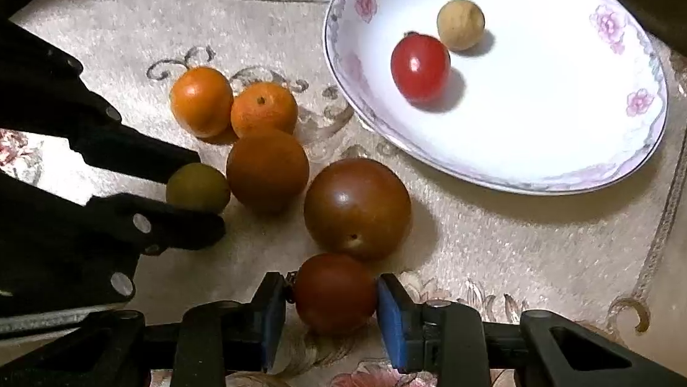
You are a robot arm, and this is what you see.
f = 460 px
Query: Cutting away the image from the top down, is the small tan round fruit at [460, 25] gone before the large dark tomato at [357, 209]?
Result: yes
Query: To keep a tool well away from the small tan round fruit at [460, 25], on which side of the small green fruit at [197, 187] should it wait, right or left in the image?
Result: left
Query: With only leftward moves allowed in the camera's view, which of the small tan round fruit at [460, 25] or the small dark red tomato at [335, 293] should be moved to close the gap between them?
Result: the small tan round fruit
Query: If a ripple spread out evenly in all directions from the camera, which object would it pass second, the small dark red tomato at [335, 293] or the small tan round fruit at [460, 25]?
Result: the small tan round fruit
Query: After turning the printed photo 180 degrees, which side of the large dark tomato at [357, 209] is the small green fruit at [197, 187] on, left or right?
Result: right
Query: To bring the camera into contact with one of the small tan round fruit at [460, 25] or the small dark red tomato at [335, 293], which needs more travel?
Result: the small tan round fruit
